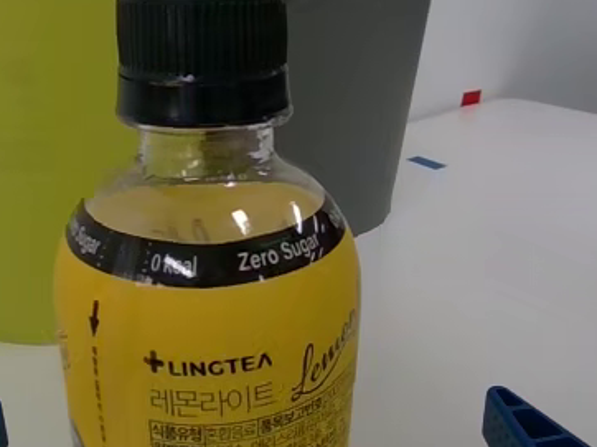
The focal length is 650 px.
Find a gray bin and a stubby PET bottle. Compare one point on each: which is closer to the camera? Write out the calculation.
Gray bin: at (342, 53), depth ≈ 42.5 cm
Stubby PET bottle: at (210, 423), depth ≈ 11.2 cm
Depths: 11.2 < 42.5
Closer to the camera: stubby PET bottle
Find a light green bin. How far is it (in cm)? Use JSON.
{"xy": [12, 109], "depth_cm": 30.3}
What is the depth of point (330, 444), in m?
0.130
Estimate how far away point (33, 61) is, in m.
0.293
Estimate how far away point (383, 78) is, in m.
0.446
